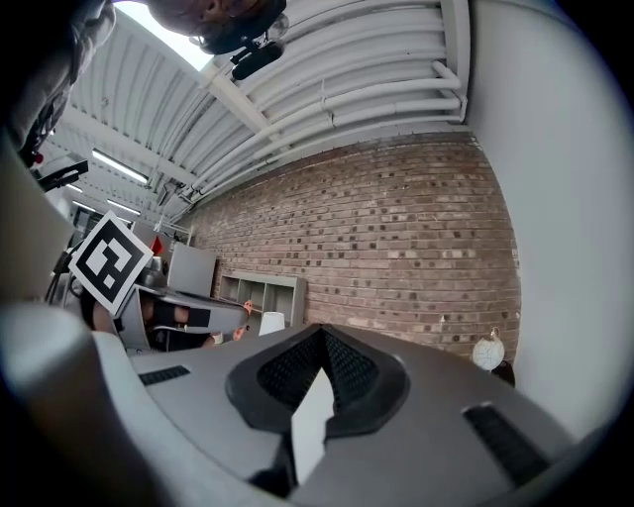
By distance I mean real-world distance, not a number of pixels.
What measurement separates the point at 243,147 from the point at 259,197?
1.786 ft

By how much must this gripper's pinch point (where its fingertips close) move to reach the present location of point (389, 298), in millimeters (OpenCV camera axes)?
(390, 215, 677)

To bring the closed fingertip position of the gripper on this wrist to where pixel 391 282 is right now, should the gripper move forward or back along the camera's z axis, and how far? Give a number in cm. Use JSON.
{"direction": "forward", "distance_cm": 69.4}

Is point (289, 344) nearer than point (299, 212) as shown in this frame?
Yes

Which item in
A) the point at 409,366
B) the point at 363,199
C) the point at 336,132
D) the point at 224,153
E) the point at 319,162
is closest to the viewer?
the point at 409,366

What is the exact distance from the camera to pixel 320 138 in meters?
1.153

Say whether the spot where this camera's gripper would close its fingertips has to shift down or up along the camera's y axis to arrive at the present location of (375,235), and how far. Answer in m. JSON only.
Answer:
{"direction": "up", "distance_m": 0.153}

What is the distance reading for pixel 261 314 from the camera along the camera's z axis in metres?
1.046

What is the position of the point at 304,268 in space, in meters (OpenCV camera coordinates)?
(-0.123, 0.127, 1.064)

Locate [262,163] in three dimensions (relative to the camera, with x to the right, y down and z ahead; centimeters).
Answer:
(-63.5, -92.8, 140.2)

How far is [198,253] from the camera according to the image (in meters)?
1.320

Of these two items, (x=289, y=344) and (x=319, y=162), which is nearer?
(x=289, y=344)

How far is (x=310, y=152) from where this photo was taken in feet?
4.360

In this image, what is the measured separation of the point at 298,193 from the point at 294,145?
0.525 metres

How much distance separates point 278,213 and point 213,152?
1.512 metres

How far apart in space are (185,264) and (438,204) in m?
2.167

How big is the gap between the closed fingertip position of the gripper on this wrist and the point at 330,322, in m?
0.881

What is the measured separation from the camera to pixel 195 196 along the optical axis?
1.980 meters

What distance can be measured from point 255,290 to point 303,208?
2.597ft

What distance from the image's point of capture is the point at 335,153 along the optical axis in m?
1.214

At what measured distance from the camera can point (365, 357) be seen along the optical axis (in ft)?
0.207

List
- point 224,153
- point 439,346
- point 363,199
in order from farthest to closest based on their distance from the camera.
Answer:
point 224,153
point 363,199
point 439,346

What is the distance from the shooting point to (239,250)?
4.765 ft

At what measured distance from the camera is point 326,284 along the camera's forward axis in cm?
96.6

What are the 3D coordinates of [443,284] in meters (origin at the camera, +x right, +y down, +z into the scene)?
(0.659, 0.182, 0.675)

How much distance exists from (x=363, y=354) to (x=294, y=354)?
0.124 ft

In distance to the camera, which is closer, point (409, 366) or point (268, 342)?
point (409, 366)
